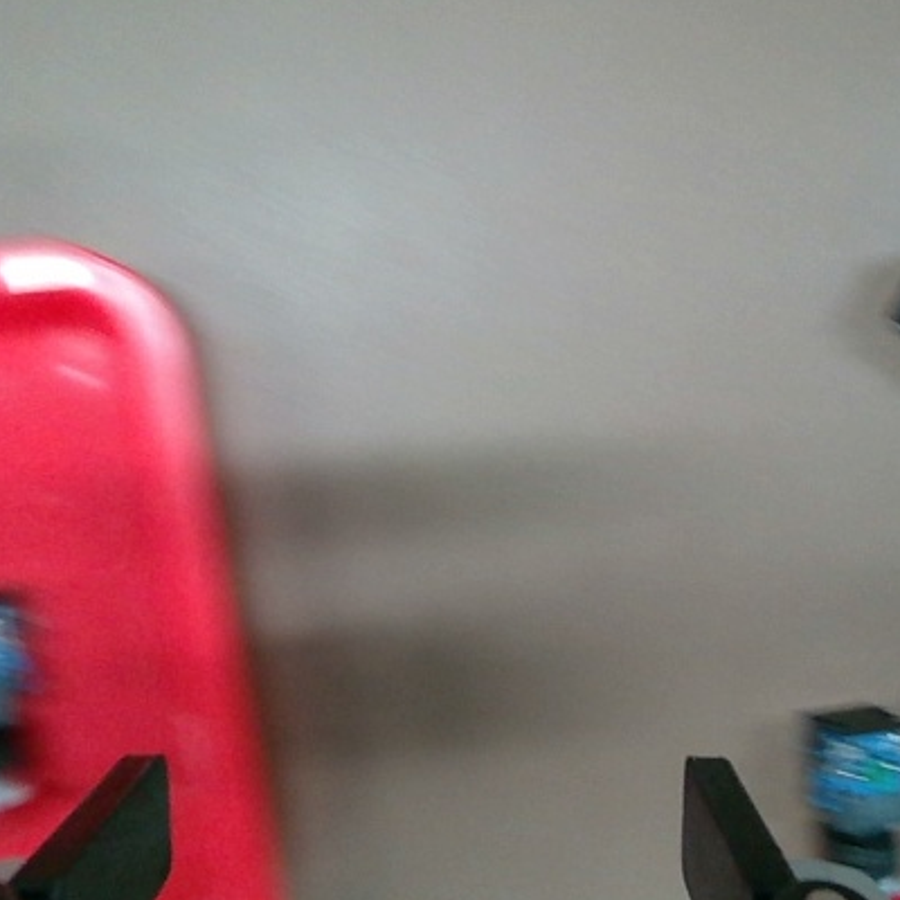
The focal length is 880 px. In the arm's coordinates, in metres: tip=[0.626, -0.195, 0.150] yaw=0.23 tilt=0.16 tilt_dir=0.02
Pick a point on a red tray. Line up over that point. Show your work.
Red tray: pixel (48, 482)
Going straight down, the gripper lands at: (387, 565)
Error right in the picture: about -0.114 m
Error up in the picture: about 0.036 m
Picture right, in the arm's axes = (cos(yaw), sin(yaw)) = (cos(0.23), sin(0.23)) = (0.974, 0.228)
Picture up, in the arm's axes = (-sin(yaw), cos(yaw)) = (-0.228, 0.974)
Move = error right * picture right + error up * picture up = -0.114 * (0.974, 0.228) + 0.036 * (-0.228, 0.974) = (-0.119, 0.009) m
Target = tip + move = (0.626, -0.195) + (-0.119, 0.009) = (0.507, -0.186) m
Distance to move = sqrt((-0.119)^2 + 0.009^2) = 0.119 m
Lined up before the move (within 0.02 m)? 0.119 >= 0.02, so no
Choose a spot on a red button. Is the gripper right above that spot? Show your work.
Red button: pixel (862, 781)
Going straight down, the gripper lands at: (387, 565)
Error right in the picture: about 0.179 m
Error up in the picture: about -0.090 m
Picture right, in the arm's axes = (cos(yaw), sin(yaw)) = (cos(0.23), sin(0.23)) = (0.974, 0.228)
Picture up, in the arm's axes = (-sin(yaw), cos(yaw)) = (-0.228, 0.974)
Move = error right * picture right + error up * picture up = 0.179 * (0.974, 0.228) + (-0.090) * (-0.228, 0.974) = (0.195, -0.047) m
Target = tip + move = (0.626, -0.195) + (0.195, -0.047) = (0.821, -0.242) m
Distance to move = sqrt(0.195^2 + (-0.047)^2) = 0.201 m
Lined up (within 0.02 m)? 0.201 >= 0.02, so no
